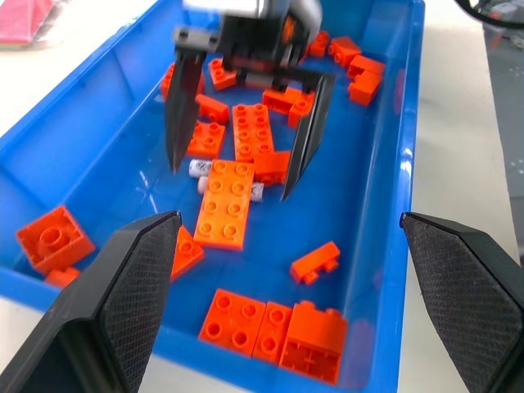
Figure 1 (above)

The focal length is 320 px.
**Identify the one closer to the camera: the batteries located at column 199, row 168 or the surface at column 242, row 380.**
surface at column 242, row 380

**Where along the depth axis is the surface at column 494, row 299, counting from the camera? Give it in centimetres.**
6.1

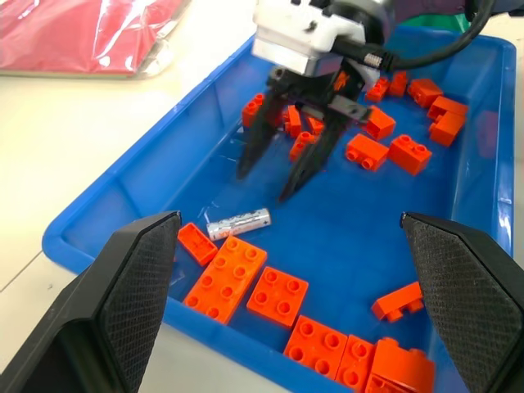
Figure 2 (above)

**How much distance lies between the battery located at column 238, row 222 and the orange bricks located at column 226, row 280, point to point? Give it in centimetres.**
4.6

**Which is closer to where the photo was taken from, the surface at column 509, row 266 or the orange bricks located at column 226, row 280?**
surface at column 509, row 266

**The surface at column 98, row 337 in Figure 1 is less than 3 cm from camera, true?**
No

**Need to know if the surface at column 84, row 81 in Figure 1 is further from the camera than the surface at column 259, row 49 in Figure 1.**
Yes

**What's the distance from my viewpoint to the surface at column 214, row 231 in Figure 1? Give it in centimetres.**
19.8

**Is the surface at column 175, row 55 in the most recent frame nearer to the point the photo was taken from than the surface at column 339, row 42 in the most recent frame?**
No

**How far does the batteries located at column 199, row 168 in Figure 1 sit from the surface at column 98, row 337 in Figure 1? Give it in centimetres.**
18.3

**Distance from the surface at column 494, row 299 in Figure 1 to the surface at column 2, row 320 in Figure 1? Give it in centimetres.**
23.9

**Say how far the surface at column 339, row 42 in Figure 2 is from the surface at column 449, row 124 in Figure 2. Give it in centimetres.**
17.9

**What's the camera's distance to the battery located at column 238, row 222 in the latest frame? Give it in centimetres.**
23.4

